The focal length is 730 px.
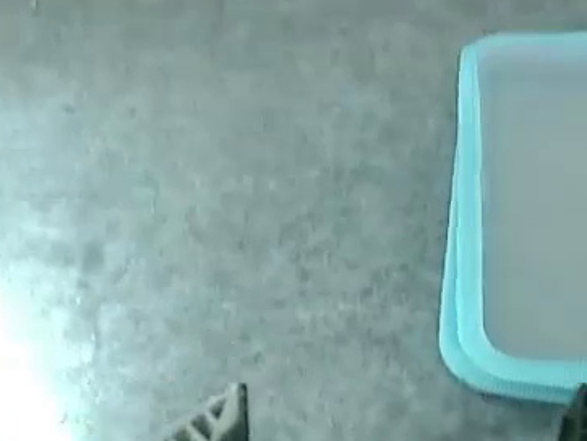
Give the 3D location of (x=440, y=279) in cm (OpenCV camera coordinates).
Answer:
(5.8, 2.3, 28.7)

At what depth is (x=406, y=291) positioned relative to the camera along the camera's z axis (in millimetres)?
287

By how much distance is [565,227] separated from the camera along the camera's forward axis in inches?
11.58

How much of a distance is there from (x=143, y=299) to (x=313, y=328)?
0.233 ft

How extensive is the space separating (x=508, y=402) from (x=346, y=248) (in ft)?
0.292

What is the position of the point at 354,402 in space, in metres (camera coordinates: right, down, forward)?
(0.022, 0.066, 0.260)

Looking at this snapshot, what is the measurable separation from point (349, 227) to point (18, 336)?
141 mm

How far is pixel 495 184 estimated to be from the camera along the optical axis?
1.016 feet

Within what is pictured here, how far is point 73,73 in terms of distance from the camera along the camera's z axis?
0.398 m

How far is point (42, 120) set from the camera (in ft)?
1.238

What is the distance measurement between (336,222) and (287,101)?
3.26 inches

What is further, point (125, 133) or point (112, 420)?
point (125, 133)

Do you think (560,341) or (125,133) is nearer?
(560,341)

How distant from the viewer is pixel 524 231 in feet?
0.966

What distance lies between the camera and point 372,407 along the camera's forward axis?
25.9 centimetres

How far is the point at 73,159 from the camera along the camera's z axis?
0.355 meters

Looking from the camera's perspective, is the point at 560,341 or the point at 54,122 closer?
the point at 560,341

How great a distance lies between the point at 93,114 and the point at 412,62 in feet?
0.528

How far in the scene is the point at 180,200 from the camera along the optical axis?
1.075ft

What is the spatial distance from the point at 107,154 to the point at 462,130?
0.165 m

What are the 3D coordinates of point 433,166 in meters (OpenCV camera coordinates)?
(0.062, -0.024, 0.324)
